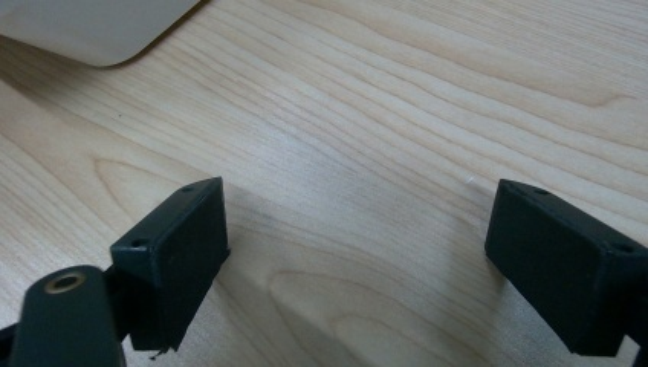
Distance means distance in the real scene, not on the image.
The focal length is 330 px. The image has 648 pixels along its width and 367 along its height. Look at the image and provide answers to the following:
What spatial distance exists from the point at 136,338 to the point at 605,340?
88 millimetres

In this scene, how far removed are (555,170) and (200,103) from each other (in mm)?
130

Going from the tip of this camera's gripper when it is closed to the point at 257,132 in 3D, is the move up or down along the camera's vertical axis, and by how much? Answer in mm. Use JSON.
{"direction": "up", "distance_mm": 25}

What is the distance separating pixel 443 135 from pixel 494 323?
0.06m

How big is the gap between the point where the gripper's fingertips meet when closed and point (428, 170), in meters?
0.03

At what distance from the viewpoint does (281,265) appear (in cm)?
9.9

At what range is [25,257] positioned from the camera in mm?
101

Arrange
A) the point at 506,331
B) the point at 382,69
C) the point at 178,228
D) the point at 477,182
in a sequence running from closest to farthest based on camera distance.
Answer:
the point at 178,228 → the point at 506,331 → the point at 477,182 → the point at 382,69

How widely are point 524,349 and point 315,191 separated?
0.07 metres

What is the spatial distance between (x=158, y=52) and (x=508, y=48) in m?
0.15

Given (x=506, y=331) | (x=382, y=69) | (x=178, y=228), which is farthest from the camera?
(x=382, y=69)

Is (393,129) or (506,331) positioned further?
(393,129)

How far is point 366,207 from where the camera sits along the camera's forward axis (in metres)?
0.11

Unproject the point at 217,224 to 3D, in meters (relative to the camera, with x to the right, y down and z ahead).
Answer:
(-0.026, 0.010, 0.082)

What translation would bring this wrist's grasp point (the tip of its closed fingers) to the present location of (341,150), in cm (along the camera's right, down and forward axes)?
(-0.2, -1.8, 0.5)

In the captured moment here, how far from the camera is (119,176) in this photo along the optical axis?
114 millimetres

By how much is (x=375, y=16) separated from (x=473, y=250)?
11.1cm

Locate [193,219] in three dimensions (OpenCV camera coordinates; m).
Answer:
(-0.027, 0.008, 0.069)

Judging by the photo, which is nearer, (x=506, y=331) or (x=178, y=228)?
(x=178, y=228)

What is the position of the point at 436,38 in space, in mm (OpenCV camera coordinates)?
(49, -63, 144)

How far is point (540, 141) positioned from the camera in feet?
0.39

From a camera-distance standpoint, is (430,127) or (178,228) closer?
(178,228)

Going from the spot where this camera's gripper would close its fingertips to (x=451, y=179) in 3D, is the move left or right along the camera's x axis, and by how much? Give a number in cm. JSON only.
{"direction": "right", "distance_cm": 3.4}

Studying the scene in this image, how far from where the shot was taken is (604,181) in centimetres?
11.0

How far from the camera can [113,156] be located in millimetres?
117

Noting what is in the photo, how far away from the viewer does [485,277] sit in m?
0.10

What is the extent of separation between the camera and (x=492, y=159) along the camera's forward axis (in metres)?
0.12
